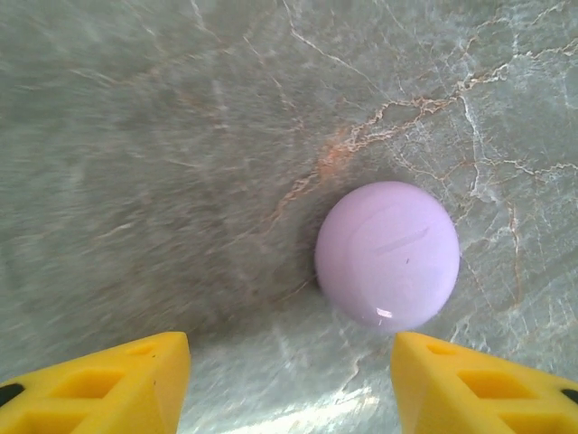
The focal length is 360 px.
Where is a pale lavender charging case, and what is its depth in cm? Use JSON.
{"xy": [388, 248], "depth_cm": 10.8}
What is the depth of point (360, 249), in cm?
10.7
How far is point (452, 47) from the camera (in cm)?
13.8
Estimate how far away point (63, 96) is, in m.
0.10
